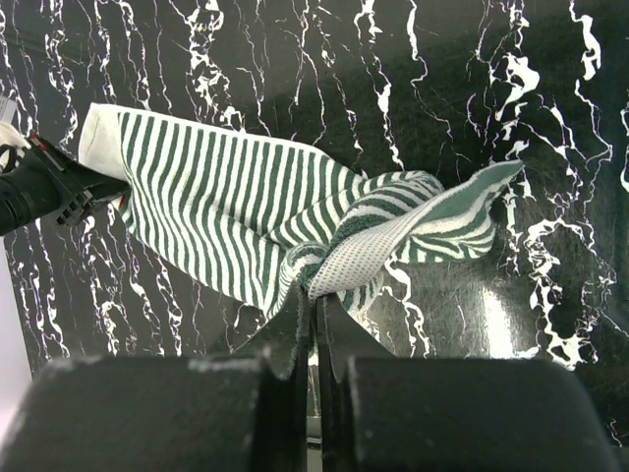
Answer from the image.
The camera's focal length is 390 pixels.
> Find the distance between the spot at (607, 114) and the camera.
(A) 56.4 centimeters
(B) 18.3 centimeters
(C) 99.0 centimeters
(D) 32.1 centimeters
D
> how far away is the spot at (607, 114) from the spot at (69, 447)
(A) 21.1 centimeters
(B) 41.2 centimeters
B
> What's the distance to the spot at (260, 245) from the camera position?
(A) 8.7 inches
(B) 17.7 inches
B
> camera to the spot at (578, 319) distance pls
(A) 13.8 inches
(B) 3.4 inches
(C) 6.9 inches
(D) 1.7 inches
A
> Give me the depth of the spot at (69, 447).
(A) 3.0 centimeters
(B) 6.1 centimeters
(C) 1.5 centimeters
A
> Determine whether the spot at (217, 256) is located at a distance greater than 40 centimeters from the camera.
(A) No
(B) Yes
B
